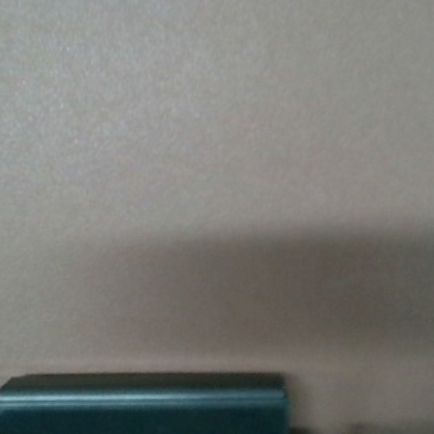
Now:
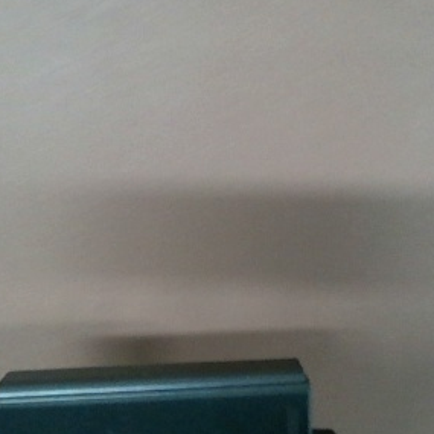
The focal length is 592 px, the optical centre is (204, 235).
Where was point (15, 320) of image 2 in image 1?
[274, 147]
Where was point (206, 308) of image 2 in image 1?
out of view
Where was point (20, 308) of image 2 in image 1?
[278, 129]
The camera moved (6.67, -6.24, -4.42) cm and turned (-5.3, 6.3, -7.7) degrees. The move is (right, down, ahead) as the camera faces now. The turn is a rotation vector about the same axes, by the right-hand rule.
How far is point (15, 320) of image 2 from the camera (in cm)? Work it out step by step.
Match in image 1: (274, 147)
Lens distortion: small
With the camera's turn undone = (274, 147) rotated by (5.3, -6.3, 7.7) degrees = (224, 97)
Parallax in y = 97 - 320 = -223 px
Pixels from centre = 97 - 235 = -138 px
Depth = (focal length × move down - pixels from centre × move ahead) / parallax = (592 × (-6.24) - (-138) × (-4.42)) / (-223) = (-3694.08 - 609.96) / (-223) = -4304.04 / (-223) = 19.3 cm
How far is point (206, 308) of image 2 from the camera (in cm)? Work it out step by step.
Match in image 1: out of view, so can't triangulate
Estimated depth ≈ 19.4 cm
